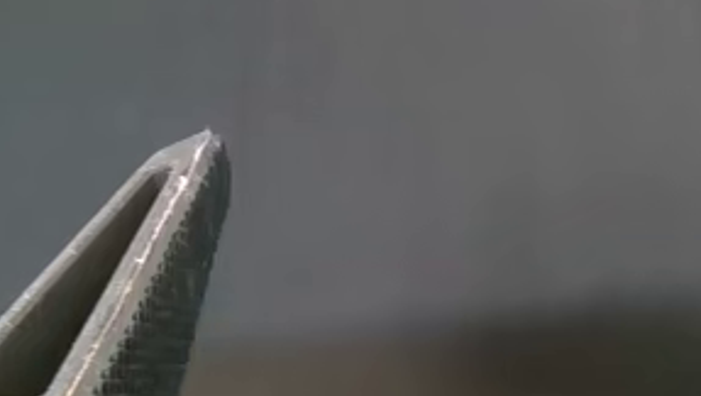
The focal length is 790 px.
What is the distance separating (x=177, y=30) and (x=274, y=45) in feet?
0.188

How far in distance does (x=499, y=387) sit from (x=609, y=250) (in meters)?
0.088

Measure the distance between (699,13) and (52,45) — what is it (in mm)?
371

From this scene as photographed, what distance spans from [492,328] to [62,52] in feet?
0.923

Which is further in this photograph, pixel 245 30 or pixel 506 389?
pixel 245 30

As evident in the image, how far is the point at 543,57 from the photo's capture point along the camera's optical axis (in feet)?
1.470

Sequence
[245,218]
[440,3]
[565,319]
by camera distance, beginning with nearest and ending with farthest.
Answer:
[565,319] < [245,218] < [440,3]

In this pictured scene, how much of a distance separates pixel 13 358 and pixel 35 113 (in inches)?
14.64

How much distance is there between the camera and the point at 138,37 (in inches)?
18.71

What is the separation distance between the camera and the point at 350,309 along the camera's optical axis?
0.377m

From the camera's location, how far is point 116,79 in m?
0.456

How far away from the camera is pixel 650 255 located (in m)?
0.376

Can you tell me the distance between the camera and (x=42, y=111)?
1.439 feet

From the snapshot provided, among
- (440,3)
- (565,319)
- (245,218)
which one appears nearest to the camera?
(565,319)

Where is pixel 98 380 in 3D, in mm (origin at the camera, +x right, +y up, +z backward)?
(-27, -20, -89)

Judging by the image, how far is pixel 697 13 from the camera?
0.456 meters

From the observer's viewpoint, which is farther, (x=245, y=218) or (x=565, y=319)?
(x=245, y=218)

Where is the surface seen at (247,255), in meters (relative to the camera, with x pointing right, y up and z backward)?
(-0.049, -0.029, -0.396)

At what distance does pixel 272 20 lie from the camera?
1.576 ft

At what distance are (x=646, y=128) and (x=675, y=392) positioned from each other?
0.469ft

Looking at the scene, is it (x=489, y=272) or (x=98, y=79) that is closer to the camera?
(x=489, y=272)

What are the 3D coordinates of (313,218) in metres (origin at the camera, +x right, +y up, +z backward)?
(-0.017, -0.011, -0.404)

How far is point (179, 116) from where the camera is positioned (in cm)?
44.4
